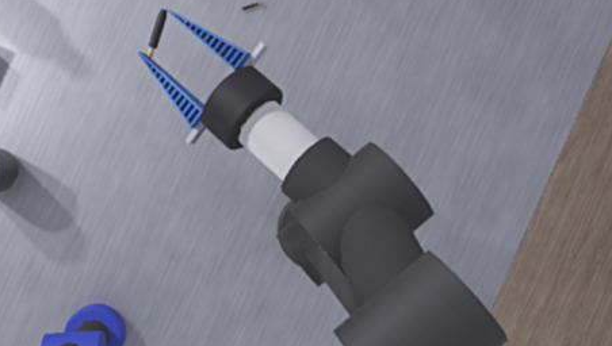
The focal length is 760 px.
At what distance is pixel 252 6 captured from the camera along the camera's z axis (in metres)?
1.164

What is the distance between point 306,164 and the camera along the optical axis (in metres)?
0.694

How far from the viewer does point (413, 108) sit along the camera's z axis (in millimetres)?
1190

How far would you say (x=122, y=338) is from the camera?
1.127m

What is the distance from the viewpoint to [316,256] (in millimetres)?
889
